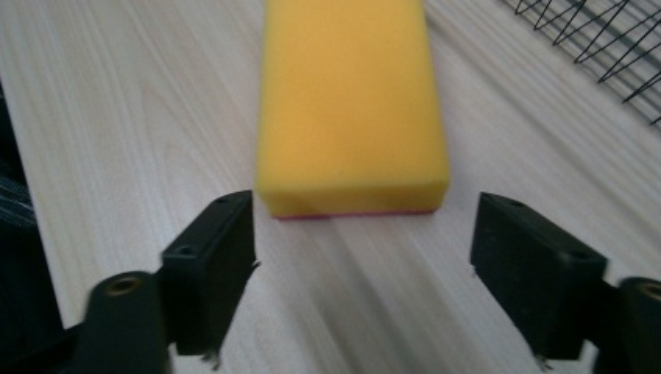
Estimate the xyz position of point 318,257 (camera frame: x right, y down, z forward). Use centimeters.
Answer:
(-0.5, 2.9, 14.0)

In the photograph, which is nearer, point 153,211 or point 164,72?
point 153,211

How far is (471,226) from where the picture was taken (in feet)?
0.451

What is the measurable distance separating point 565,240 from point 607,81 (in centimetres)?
12.9

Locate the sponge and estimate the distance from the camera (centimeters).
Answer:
(351,100), 13.2 centimeters

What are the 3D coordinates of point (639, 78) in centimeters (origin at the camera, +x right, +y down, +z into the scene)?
(13.9, -4.9, 15.2)

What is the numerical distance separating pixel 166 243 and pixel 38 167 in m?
0.088

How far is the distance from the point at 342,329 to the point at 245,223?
0.068 meters

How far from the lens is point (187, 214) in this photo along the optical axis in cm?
15.3

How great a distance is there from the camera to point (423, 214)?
141mm

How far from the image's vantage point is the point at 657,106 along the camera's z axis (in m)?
0.146

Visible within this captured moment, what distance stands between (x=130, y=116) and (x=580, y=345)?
0.664ft

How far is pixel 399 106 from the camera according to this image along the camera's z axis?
12.9cm

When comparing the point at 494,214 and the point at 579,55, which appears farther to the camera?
the point at 579,55

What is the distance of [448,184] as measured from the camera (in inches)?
4.73

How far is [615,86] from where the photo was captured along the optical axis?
5.98 inches

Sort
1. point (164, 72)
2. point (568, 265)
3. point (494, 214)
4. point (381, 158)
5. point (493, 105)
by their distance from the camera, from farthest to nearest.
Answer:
point (164, 72), point (493, 105), point (381, 158), point (494, 214), point (568, 265)

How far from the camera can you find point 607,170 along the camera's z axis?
13.9 centimetres
